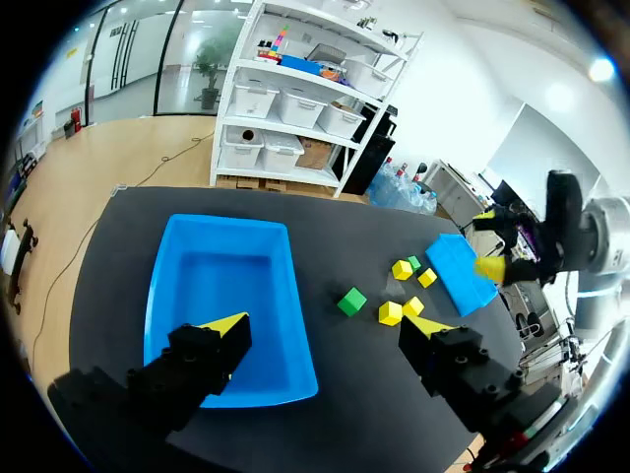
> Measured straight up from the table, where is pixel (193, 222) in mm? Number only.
63
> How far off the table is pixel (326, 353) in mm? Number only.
0
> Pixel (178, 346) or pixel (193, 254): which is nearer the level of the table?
pixel (193, 254)
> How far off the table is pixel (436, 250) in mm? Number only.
37
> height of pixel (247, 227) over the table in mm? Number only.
63
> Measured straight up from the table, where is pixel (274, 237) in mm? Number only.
50
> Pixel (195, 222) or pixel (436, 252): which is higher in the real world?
pixel (195, 222)
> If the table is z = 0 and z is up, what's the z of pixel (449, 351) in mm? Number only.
227
